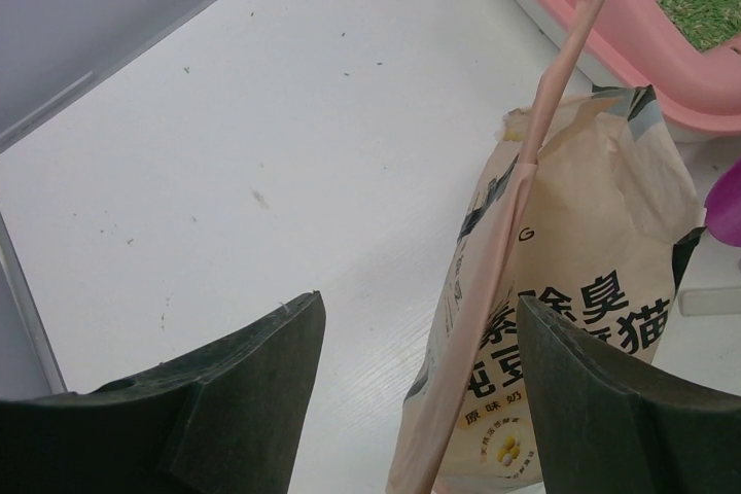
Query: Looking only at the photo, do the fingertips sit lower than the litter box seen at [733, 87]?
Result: yes
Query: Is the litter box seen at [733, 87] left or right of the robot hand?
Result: right
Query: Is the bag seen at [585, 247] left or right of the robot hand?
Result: right
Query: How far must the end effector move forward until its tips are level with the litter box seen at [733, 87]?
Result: 20.5 centimeters
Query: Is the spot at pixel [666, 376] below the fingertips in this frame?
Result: yes
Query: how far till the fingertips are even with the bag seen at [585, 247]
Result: 3.8 centimeters
